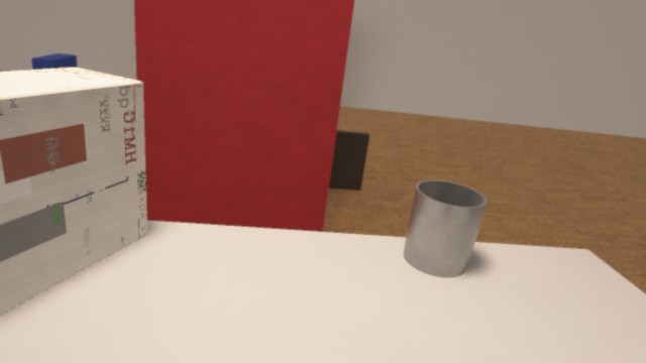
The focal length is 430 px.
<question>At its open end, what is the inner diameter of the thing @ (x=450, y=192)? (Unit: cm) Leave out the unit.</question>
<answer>4</answer>
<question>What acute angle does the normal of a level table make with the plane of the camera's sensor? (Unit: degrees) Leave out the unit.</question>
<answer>21</answer>
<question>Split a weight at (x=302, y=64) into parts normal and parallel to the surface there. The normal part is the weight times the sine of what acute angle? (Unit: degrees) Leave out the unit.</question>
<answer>0</answer>
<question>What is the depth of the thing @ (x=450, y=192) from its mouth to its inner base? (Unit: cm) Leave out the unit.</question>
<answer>4</answer>
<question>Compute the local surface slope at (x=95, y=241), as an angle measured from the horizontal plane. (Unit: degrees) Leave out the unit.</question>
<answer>90</answer>
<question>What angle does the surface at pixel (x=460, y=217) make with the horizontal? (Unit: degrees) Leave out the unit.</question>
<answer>90</answer>
